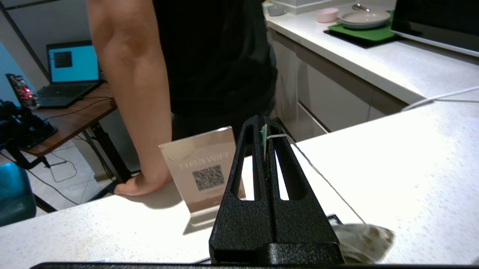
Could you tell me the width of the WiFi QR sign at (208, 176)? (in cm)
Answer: Around 4.3 centimeters
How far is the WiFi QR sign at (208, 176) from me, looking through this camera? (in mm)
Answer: Around 380 millimeters
